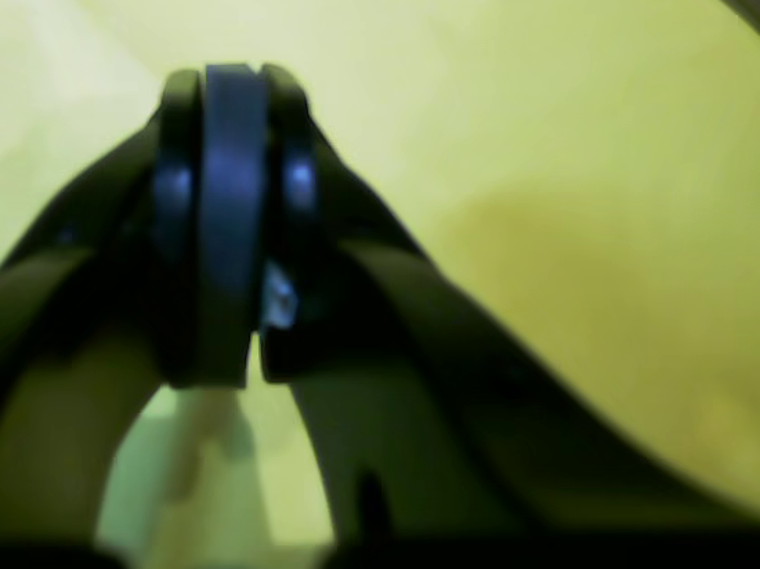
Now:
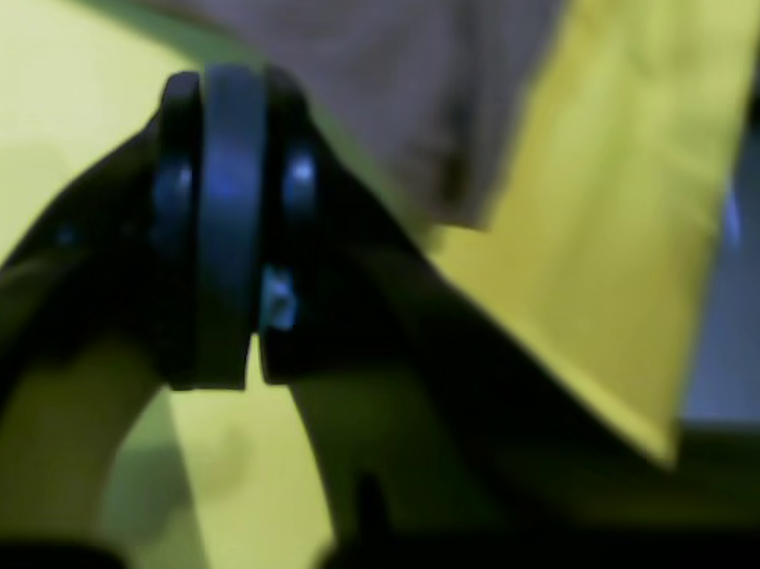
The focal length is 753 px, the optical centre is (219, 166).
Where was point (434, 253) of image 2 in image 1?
[756, 199]
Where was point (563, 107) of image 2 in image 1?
out of view
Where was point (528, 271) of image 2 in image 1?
out of view
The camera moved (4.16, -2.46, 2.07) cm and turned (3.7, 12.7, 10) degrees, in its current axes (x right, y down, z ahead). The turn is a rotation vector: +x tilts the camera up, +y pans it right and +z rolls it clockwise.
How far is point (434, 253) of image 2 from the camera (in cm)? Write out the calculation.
In image 1: (756, 199)
Lens distortion: small
Corrected for the turn = (756, 199) rotated by (-3.7, -12.7, -10) degrees = (538, 172)
Parallax in x = 538 - 434 = 104 px
Pixels from centre = 538 - 219 = 319 px
Depth = (focal length * move right - pixels from centre * move ahead) / parallax = (753 * 4.16 - 319 * 2.07) / 104 = (3132.48 - 660.33) / 104 = 2472.15 / 104 = 23.8 cm
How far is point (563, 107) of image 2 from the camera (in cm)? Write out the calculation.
In image 1: out of view, so can't triangulate
Depth by eye: about 26.4 cm
